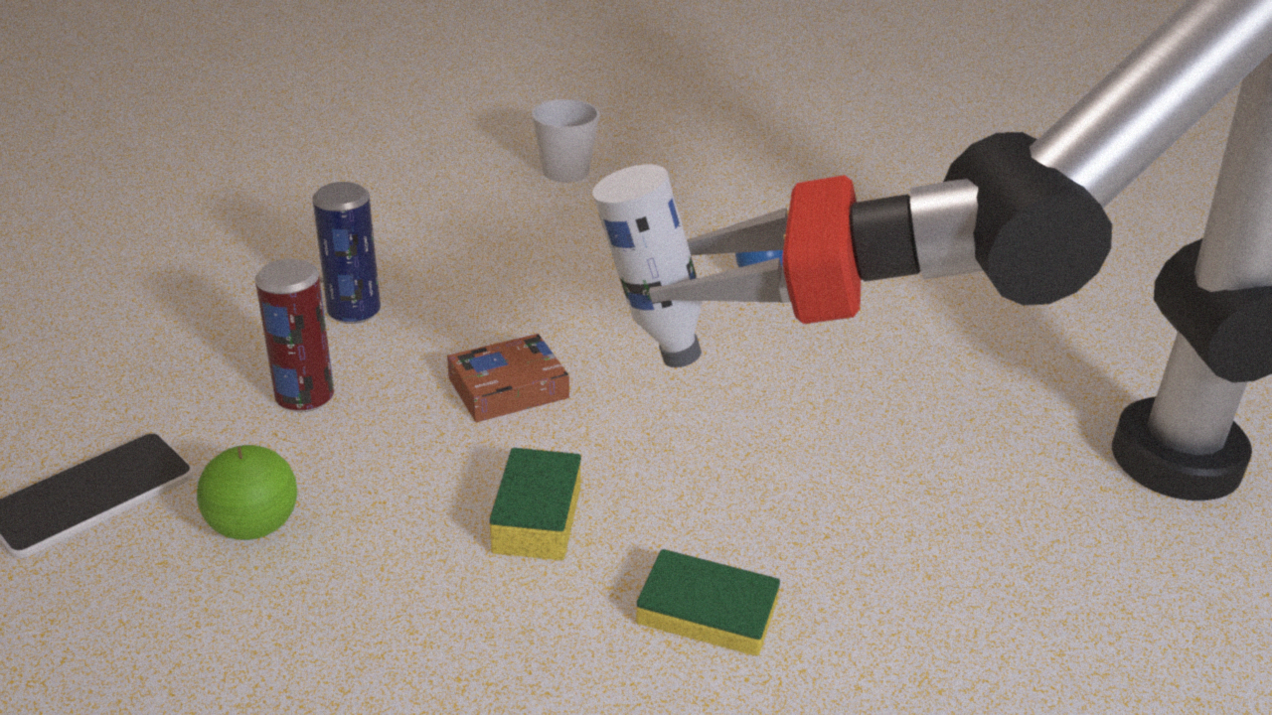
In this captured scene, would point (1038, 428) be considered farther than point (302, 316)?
Yes

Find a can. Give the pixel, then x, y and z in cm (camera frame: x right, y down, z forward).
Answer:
[347,251], at (-27.4, -10.1, 122.4)

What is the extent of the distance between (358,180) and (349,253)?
1.054 ft

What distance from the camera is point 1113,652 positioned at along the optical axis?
37.49 inches

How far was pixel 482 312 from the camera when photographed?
1299mm

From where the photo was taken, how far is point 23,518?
1.02m

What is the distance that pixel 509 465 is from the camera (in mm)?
1048

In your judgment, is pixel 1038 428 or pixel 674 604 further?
pixel 1038 428

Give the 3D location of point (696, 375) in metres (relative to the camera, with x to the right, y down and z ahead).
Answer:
(0.057, 0.017, 1.221)

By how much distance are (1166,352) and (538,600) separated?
27.41 inches

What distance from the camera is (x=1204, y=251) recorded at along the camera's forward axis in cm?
101.0

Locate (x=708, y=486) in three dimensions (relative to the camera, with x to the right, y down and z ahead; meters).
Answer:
(0.061, 0.109, 1.092)

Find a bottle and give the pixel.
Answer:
[651,255]

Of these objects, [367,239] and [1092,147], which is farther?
[367,239]

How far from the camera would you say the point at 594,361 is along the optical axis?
4.051 feet

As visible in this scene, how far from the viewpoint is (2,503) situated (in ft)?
3.40

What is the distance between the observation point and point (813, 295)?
2.813 ft

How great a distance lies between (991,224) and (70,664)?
704 millimetres

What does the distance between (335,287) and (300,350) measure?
146mm
